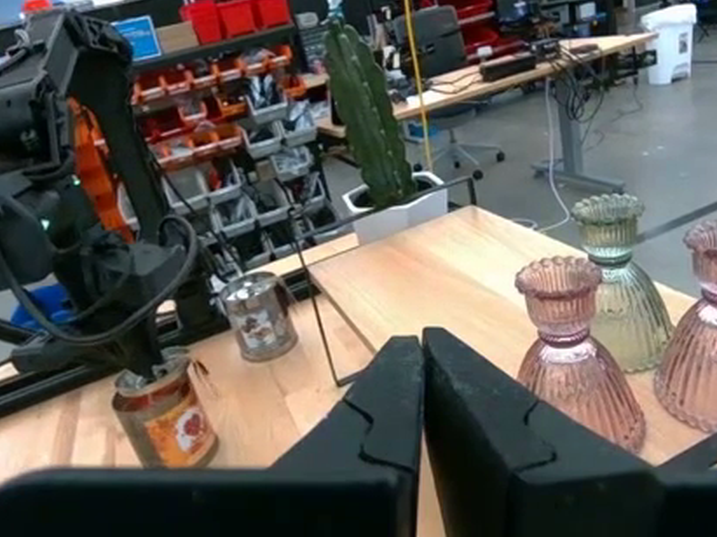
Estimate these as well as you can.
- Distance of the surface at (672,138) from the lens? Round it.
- 338 centimetres
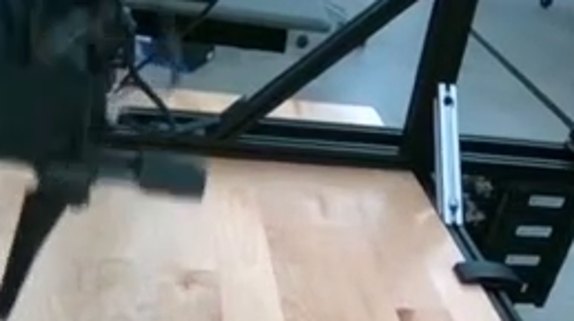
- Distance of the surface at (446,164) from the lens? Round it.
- 75 centimetres
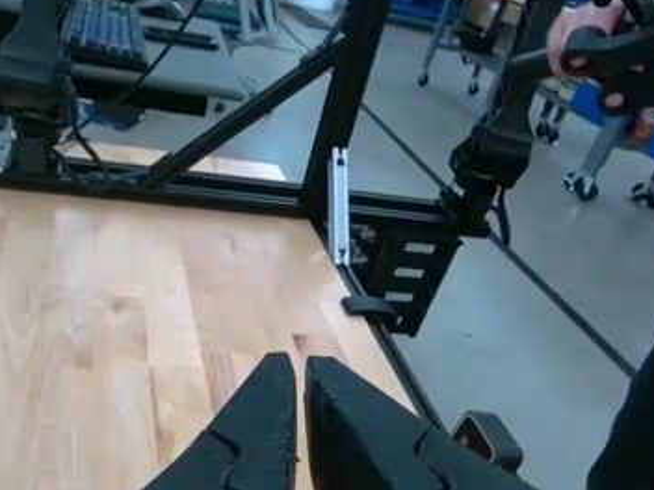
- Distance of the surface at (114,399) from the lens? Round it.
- 44 centimetres
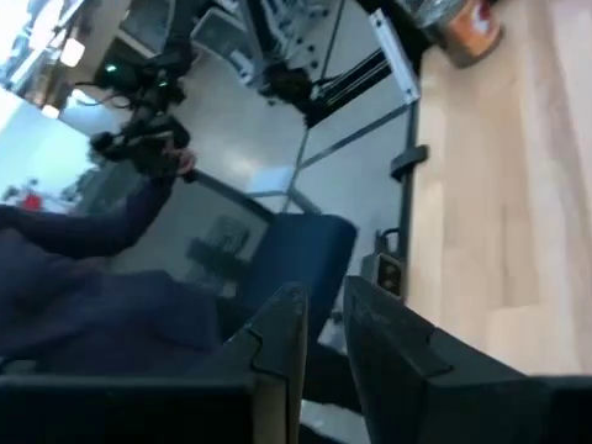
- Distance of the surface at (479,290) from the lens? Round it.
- 39 centimetres
